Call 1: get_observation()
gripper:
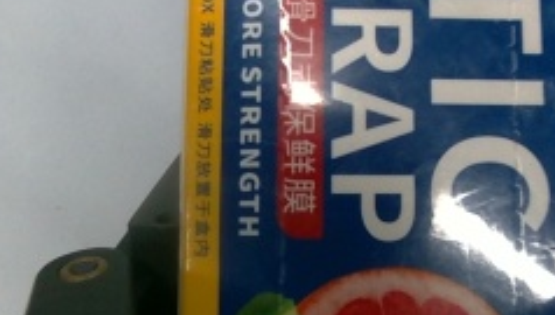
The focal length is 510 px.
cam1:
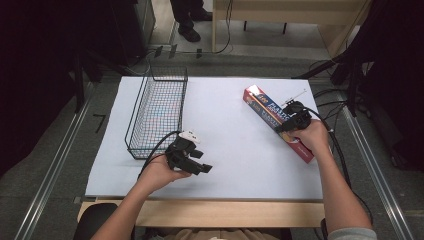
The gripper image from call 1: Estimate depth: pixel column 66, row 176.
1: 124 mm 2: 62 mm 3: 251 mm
1
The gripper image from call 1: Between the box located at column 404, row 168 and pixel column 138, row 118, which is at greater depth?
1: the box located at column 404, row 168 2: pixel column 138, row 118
2
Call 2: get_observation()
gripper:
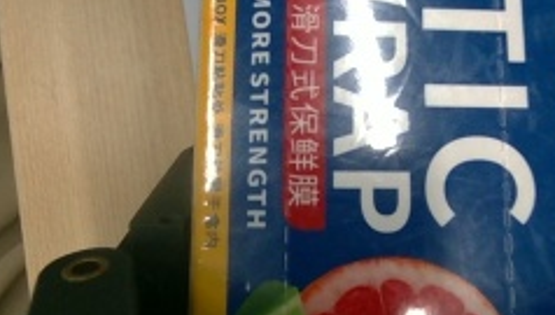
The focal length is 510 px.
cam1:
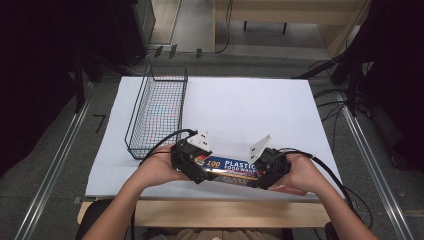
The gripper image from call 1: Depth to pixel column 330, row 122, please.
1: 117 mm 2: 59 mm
2
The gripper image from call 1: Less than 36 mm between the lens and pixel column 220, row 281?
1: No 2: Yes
1
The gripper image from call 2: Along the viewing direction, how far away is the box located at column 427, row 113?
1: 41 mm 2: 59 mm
2
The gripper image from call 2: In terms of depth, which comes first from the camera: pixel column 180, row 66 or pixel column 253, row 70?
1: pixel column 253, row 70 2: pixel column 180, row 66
1
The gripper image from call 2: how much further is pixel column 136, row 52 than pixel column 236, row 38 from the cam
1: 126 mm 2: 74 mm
1
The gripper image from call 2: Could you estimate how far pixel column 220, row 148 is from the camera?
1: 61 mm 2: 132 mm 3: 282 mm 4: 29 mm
1
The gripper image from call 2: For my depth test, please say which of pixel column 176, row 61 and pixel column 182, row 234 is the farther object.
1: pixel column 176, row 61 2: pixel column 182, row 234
1
